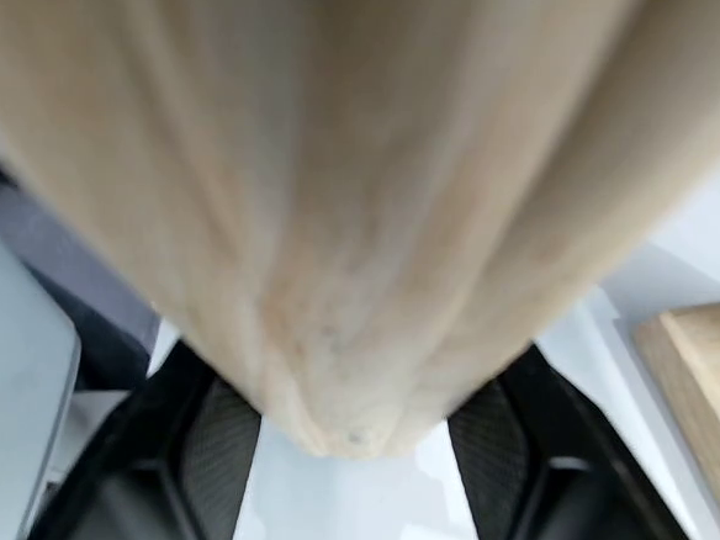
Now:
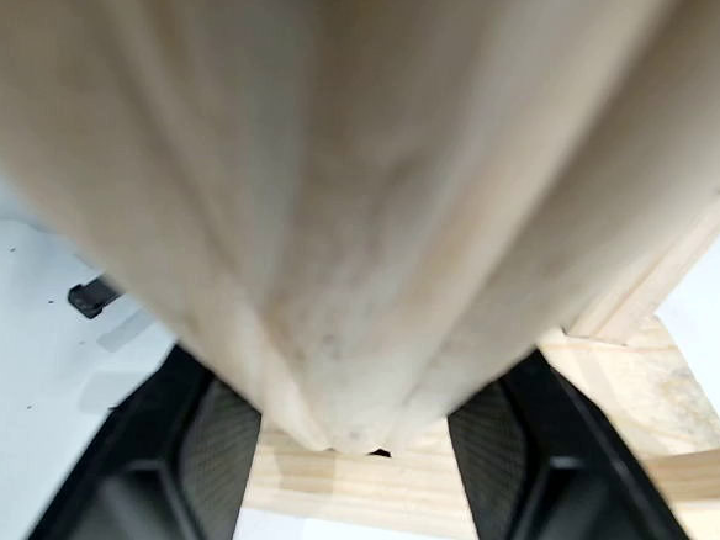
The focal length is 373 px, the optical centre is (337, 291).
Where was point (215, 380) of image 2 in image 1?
on the gripper
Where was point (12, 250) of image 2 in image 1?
hidden
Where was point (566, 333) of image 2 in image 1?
out of view
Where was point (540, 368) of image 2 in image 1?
on the gripper
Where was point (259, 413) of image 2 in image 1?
on the gripper
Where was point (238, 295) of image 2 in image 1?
moved
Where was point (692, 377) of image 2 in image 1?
out of view
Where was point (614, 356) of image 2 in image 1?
out of view
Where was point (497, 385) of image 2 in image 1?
on the gripper
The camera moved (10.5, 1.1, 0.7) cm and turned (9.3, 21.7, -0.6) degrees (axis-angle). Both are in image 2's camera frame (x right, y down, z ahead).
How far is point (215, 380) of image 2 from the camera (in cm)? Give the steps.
In image 1: it moves with the camera, so can't triangulate
Depth ~ 6.3 cm
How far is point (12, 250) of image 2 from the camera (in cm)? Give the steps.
In image 1: hidden, so can't triangulate
Depth ~ 23.8 cm
